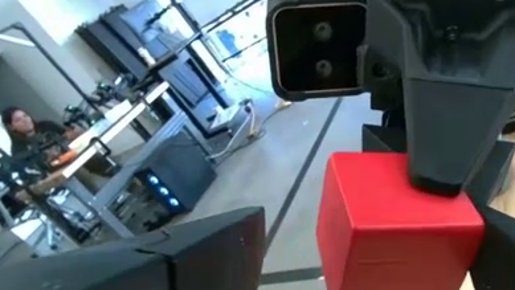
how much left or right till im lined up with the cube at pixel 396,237 right 0.6 cm
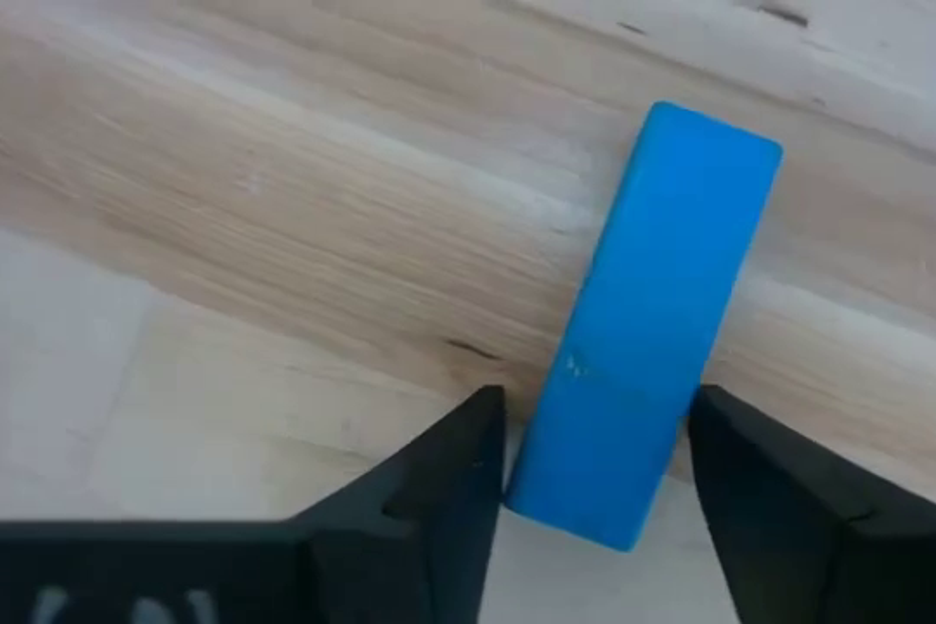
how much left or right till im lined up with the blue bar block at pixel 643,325 right 0.5 cm
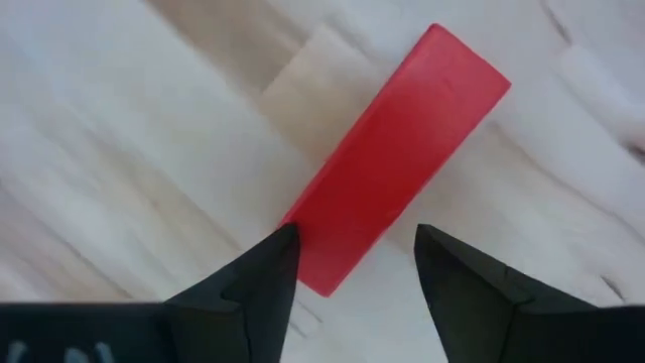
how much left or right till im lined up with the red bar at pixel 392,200 right 0.9 cm
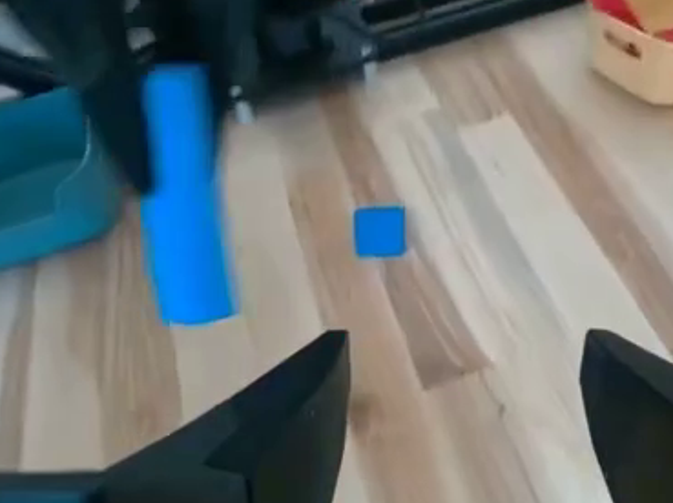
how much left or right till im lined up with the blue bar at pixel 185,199 left 7.9 cm
